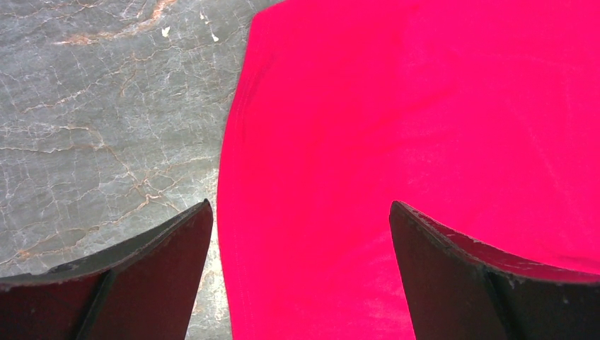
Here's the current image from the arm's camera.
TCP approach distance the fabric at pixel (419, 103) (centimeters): 18.4
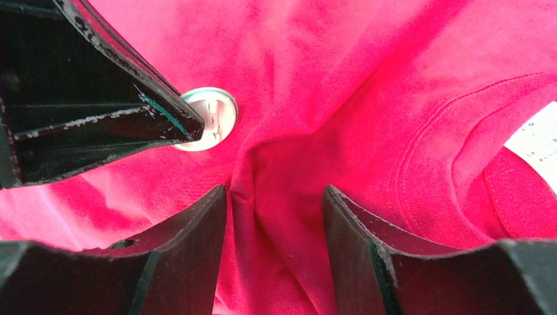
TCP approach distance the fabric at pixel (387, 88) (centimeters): 5.0
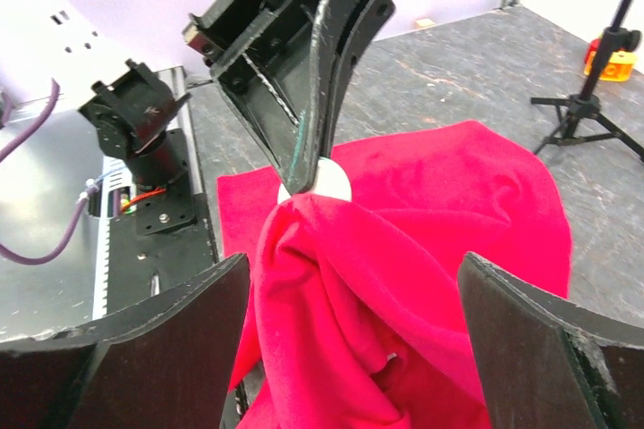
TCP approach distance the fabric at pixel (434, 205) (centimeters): 21.9
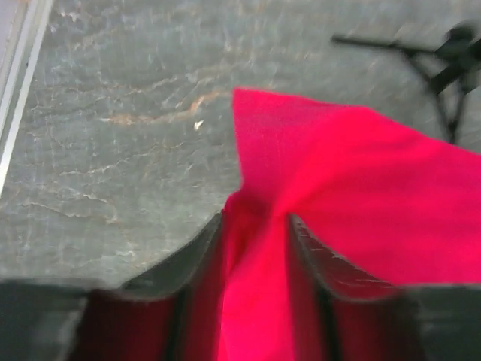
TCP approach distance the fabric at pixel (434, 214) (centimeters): 7.0
